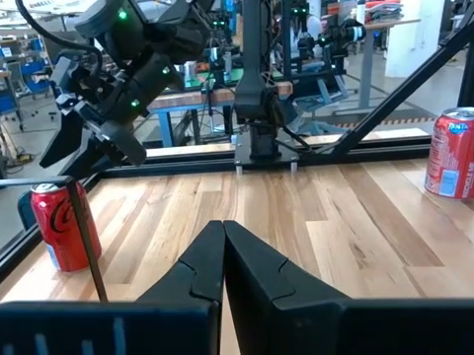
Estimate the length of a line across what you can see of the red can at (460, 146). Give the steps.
Physical size ≈ 12.5 cm
Opposite edges: (451, 196), (469, 107)
Apparent size = sqrt((469 - 451)^2 + (196 - 107)^2) = 91 px
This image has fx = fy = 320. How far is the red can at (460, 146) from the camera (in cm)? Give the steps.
Depth = focal length * physical size / apparent size = 320 * 12.5 / 91 = 44.0 cm
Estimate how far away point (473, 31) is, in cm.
50.7
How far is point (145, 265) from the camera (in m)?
0.422
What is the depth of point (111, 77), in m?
0.380
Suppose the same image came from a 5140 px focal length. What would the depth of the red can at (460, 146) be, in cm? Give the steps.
Depth = focal length * physical size / apparent size = 5140 * 12.5 / 91 = 706.0 cm
